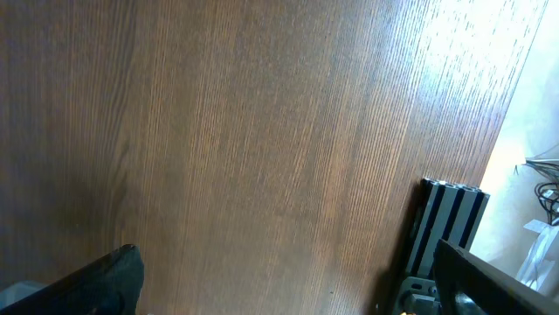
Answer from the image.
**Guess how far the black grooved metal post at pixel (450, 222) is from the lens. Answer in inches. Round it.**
12 in

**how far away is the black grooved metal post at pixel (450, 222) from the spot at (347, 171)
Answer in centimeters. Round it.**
12 cm

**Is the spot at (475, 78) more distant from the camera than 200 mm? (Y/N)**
Y

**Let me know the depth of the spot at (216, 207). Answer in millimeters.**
323 mm

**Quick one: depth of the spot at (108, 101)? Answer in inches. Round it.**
12 in

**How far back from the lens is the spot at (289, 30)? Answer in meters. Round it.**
0.28 m

